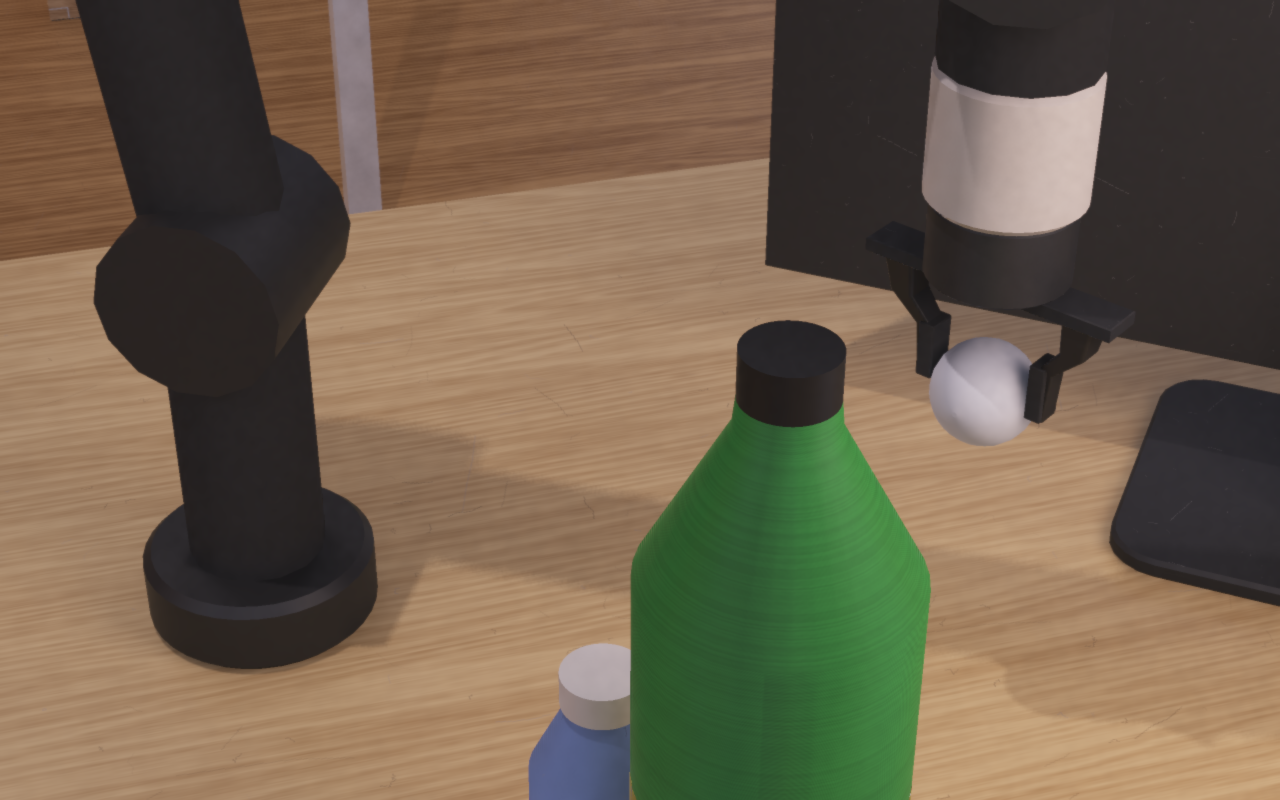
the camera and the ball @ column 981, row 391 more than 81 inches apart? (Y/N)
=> N
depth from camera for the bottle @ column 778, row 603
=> about 23.6 inches
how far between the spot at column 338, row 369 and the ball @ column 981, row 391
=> about 17.5 inches
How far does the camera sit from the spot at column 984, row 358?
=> about 32.8 inches
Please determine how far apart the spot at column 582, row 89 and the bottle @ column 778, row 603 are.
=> about 107.0 inches
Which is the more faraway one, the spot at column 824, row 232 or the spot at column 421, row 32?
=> the spot at column 421, row 32
